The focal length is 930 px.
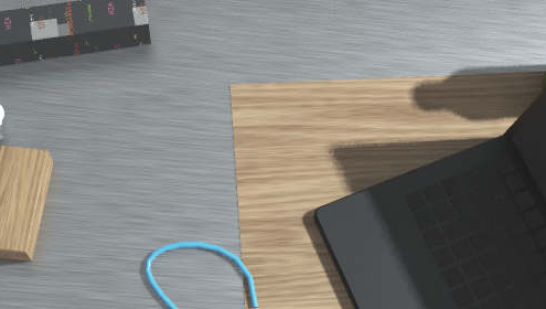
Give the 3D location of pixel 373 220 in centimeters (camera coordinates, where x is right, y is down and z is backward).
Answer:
(9.0, 5.9, -83.2)

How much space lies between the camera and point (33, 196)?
0.803 m

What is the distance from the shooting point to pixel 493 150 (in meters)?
0.864

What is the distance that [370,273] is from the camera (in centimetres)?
81.4

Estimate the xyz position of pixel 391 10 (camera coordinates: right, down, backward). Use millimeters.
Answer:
(119, -145, -928)

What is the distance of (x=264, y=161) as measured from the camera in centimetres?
85.9

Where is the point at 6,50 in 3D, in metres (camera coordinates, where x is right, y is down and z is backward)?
(-0.243, -0.095, -0.853)

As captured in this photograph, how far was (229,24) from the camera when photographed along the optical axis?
91.1 cm

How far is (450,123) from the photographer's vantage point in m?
0.885

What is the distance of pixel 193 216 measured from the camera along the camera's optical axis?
32.92 inches

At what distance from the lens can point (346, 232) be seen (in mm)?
826

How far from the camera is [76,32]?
33.52 inches
